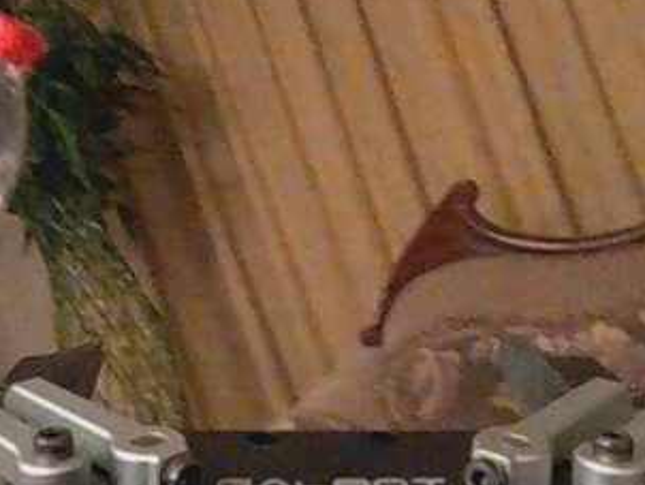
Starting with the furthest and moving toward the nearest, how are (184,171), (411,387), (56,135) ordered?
1. (184,171)
2. (56,135)
3. (411,387)

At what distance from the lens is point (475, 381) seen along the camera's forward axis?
1.57 m

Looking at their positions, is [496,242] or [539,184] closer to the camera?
[496,242]

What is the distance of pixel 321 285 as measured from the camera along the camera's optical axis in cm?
265.8

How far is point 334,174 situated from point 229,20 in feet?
1.91

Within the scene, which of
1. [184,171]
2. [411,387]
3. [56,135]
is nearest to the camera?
[411,387]

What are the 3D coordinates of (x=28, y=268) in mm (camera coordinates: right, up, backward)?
(-1070, -93, -2997)

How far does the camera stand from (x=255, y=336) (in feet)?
9.16

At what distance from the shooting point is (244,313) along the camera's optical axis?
2.79 metres

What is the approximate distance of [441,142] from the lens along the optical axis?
235.9 centimetres

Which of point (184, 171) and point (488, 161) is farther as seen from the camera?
point (184, 171)

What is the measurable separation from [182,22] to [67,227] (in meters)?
0.85

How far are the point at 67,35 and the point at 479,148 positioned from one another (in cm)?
114.7

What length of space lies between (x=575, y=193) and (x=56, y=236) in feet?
4.49

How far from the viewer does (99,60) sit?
2078mm

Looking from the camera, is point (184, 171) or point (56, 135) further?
point (184, 171)

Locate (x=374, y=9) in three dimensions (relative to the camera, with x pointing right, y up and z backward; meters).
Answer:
(0.148, 0.659, -2.328)

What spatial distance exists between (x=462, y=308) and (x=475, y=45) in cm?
81.9

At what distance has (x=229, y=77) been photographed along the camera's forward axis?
8.514ft

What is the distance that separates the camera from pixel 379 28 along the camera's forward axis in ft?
7.68

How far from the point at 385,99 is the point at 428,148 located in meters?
0.19

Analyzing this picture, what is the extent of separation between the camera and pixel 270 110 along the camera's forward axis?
2.56m

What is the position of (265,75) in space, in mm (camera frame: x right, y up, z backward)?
(-175, 516, -2542)
